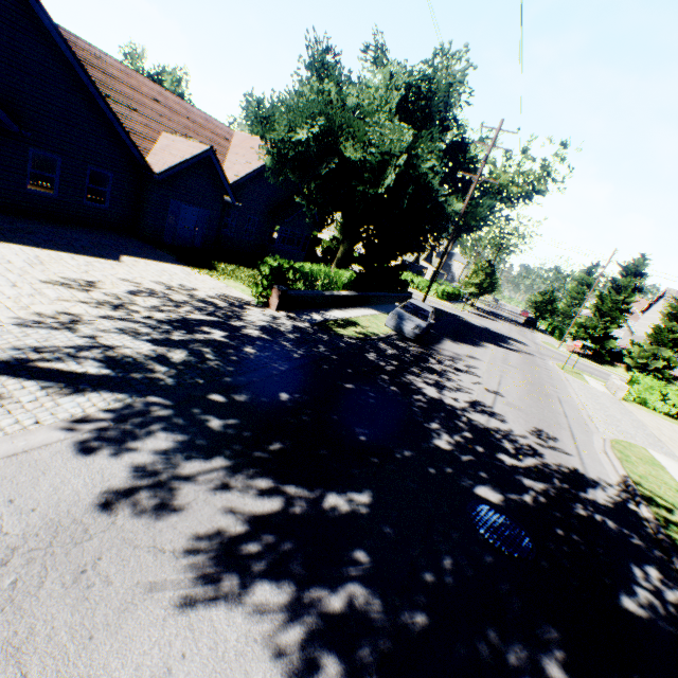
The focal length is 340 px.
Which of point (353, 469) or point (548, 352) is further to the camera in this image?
point (548, 352)

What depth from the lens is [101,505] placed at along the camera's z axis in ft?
12.3

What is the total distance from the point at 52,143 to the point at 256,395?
14.5m

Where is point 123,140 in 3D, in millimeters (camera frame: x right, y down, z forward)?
(-9728, -8963, 15297)

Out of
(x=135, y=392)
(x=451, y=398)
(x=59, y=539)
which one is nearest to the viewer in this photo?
(x=59, y=539)

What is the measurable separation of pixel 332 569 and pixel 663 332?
46.1 meters

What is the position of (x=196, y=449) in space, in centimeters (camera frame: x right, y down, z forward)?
(-211, 164, 502)

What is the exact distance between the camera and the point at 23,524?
10.9ft

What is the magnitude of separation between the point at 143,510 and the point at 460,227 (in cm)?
2172

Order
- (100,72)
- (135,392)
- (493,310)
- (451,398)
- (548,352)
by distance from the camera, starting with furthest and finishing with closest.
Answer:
(493,310) → (548,352) → (100,72) → (451,398) → (135,392)

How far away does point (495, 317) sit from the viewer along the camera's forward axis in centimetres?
5147

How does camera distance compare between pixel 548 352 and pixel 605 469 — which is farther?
pixel 548 352

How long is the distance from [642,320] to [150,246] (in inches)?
2789

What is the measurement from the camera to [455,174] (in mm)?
22688

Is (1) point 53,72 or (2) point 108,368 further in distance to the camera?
(1) point 53,72

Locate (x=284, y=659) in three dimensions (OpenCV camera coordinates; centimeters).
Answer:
(-49, 287, 304)

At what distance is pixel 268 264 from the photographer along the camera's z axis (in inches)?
504

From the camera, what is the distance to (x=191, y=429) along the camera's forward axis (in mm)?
5379

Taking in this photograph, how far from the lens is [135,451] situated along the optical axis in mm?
4598

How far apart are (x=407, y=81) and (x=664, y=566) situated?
2176cm

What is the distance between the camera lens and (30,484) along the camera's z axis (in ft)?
12.1

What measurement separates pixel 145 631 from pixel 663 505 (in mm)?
11757

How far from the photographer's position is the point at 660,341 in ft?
115
